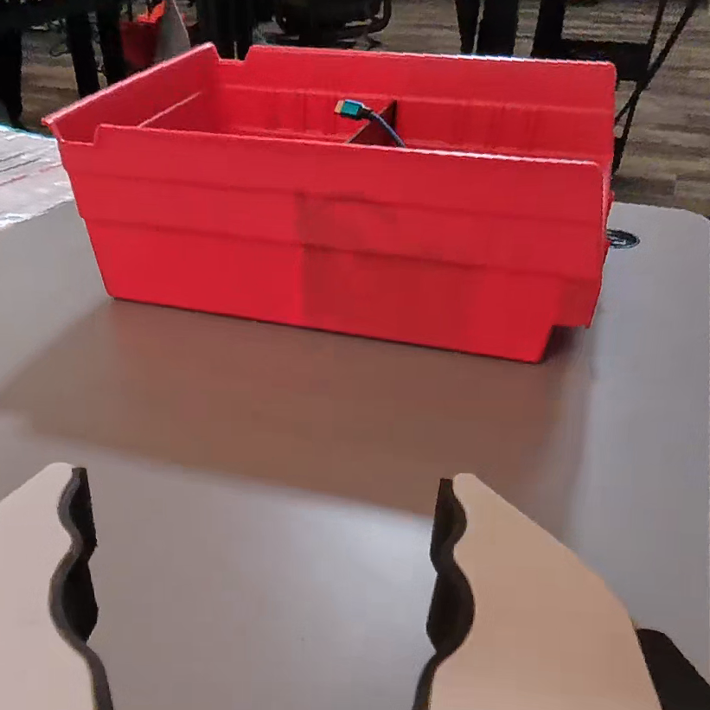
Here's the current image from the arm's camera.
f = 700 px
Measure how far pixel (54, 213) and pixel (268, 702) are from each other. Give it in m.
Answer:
Around 0.483 m.
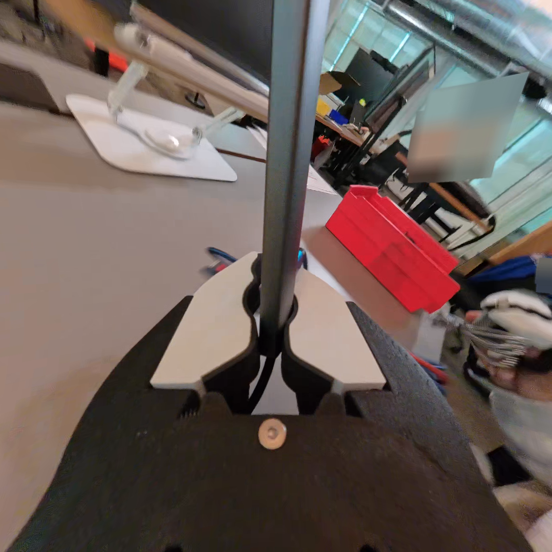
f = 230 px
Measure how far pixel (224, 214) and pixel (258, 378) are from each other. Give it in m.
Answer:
Around 0.251 m.
